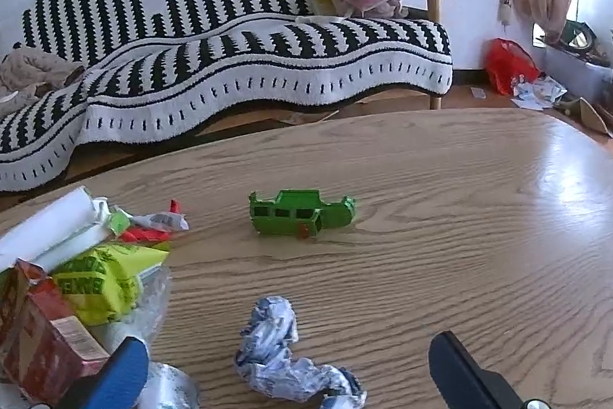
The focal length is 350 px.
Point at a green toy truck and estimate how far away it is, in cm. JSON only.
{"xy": [301, 214], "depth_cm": 24.9}
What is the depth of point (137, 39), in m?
1.04
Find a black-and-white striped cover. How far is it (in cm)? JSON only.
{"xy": [151, 87], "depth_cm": 75.2}
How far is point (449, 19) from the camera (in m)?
1.51
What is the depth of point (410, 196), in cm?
28.9
